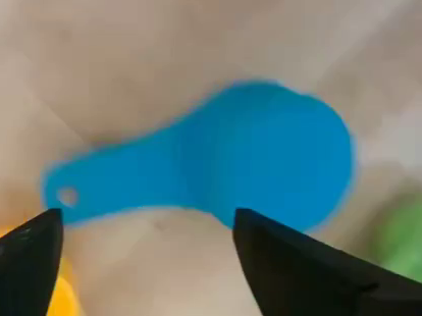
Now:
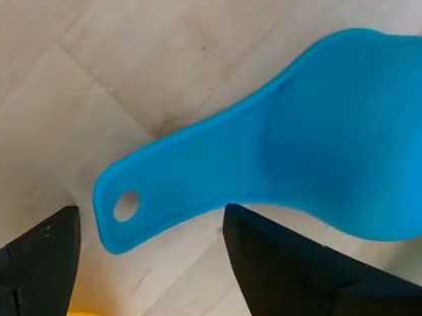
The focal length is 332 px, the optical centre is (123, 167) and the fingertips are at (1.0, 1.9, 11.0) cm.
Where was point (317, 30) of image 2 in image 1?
[224, 80]
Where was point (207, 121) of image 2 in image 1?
[134, 140]
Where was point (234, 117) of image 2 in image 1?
[153, 139]
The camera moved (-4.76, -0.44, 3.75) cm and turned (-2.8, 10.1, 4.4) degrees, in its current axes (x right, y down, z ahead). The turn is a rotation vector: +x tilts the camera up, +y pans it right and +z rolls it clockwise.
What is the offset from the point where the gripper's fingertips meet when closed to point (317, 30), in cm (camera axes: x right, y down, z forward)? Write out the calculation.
Same point in image 1: (224, 80)
Lens distortion: small
Without the rotation = (224, 80) rotated by (2.8, -10.1, -4.4) degrees = (156, 61)
Disparity in x = 156 - 317 = -161 px
Pixels from centre = 156 - 123 = 33 px
Depth = (focal length * move right - pixels from centre * move ahead) / disparity = (332 * (-4.76) - 33 * 3.75) / (-161) = (-1580.32 - 123.75) / (-161) = -1704.07 / (-161) = 10.6 cm
Right of the camera: about 6.3 cm
Down from the camera: about -4.5 cm
Offset = (right, down, depth) - fingertips = (6.3, -4.5, 10.6) - (1.0, 1.9, 11.0) = (5.3, -6.4, -0.4) cm
Between the fingers? no
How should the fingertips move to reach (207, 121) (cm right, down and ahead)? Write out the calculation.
Same point in image 1: (134, 140)
Lens distortion: small
Without the rotation = (134, 140) rotated by (2.8, -10.1, -4.4) degrees = (72, 125)
Disparity in x = 72 - 207 = -135 px
Pixels from centre = 72 - 123 = -51 px
Depth = (focal length * move right - pixels from centre * move ahead) / disparity = (332 * (-4.76) - (-51) * 3.75) / (-135) = (-1580.32 - (-191.25)) / (-135) = -1389.07 / (-135) = 10.3 cm
Right of the camera = (x - centre x) * depth / focal length = (207 - 123) * 10.3 / 332 = 2.6 cm
Down from the camera = (y - centre y) * depth / focal length = (121 - 167) * 10.3 / 332 = -1.4 cm
Offset = (right, down, depth) - fingertips = (2.6, -1.4, 10.3) - (1.0, 1.9, 11.0) = (1.6, -3.3, -0.7) cm
Between the fingers? no
